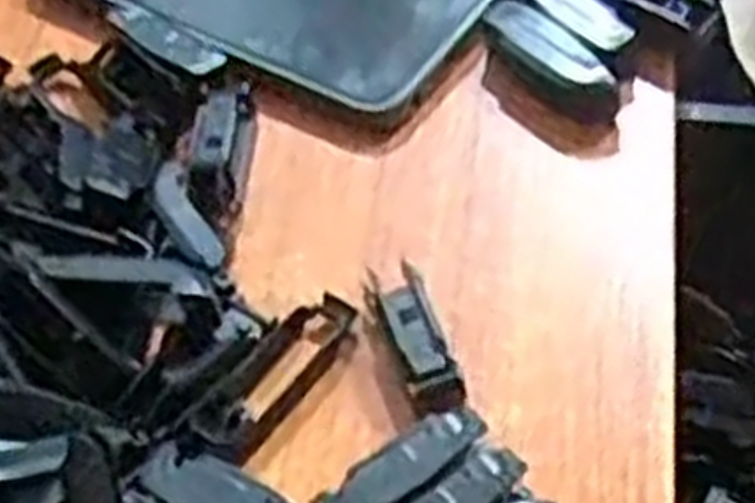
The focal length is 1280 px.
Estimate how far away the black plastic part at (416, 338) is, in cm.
36.3
